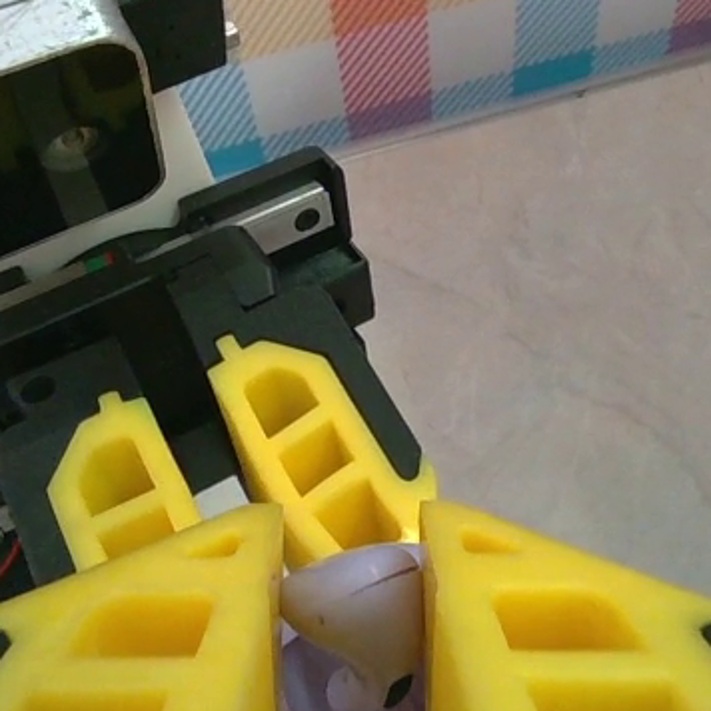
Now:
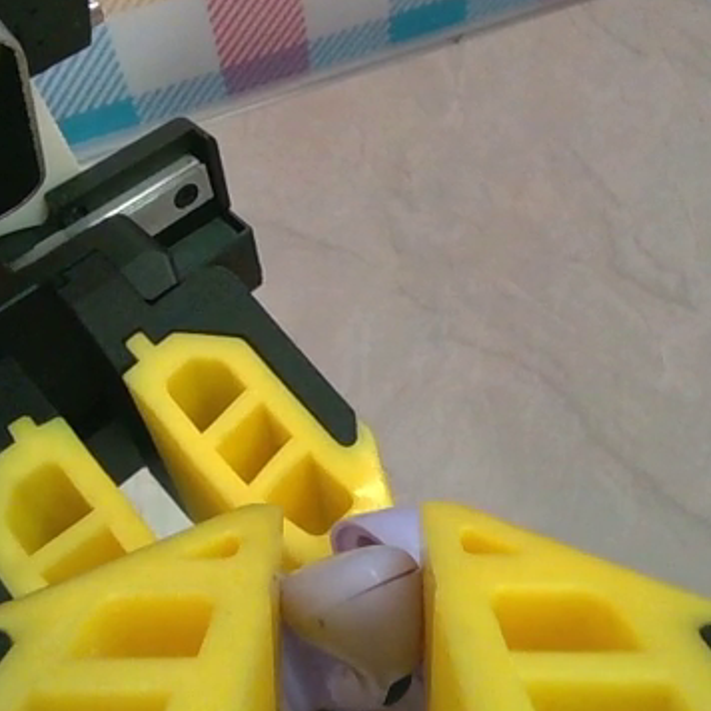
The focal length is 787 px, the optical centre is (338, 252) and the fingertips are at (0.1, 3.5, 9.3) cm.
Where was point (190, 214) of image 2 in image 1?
[309, 238]
